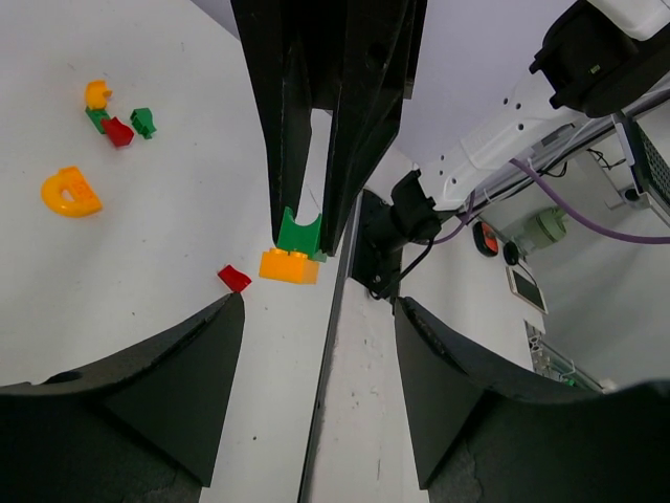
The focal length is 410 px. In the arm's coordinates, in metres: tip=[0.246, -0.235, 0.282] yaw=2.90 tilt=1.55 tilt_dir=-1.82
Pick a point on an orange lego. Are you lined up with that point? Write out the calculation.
Orange lego: at (283, 266)
Going straight down, the gripper lands at: (118, 441)
Offset right in the picture ~ -0.016 m, after correcting for the viewing angle (in raw pixels, the point is right of the landing spot)
Offset up in the picture ~ 0.010 m
Picture right, in the arm's axes = (cos(yaw), sin(yaw)) = (cos(2.90), sin(2.90)) = (-0.971, 0.239)
Picture up, in the arm's axes = (-sin(yaw), cos(yaw)) = (-0.239, -0.971)
Move = offset right * picture right + offset up * picture up = -0.016 * (-0.971, 0.239) + 0.010 * (-0.239, -0.971) = (0.013, -0.014) m
Goal = tip + move = (0.246, -0.235) + (0.013, -0.014) = (0.259, -0.249) m
Distance to move = sqrt(0.013**2 + (-0.014)**2) = 0.019 m
Lined up (within 0.02 m)? 0.019 < 0.02, so yes
